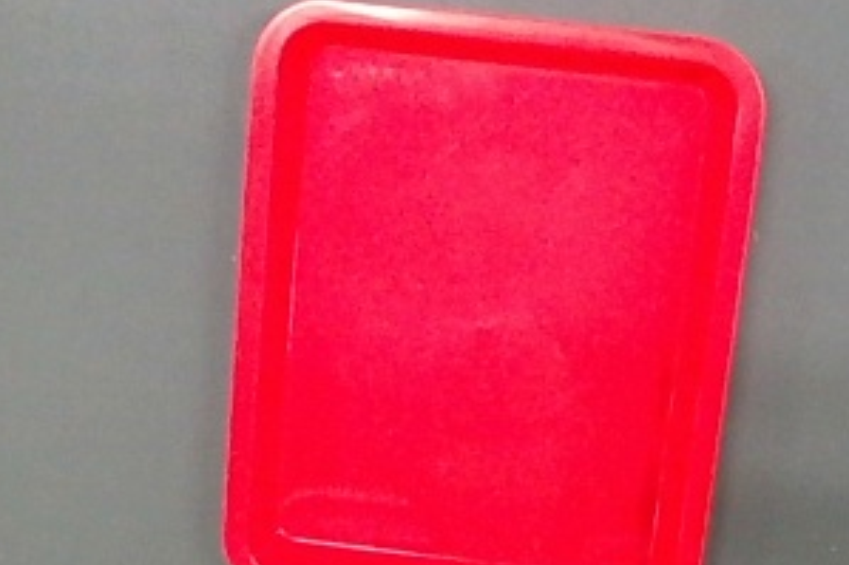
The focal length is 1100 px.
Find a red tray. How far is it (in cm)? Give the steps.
Location: (495, 237)
Edges: (240, 293), (732, 345)
Apparent size = sqrt((732 - 240)^2 + (345 - 293)^2) = 495 px
Real size: about 26.9 cm
Distance from the camera = focal length * real size / apparent size = 1100 * 26.9 / 495 = 59.8 cm
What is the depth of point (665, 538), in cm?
62.7
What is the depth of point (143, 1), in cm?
59.5
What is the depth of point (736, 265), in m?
0.593
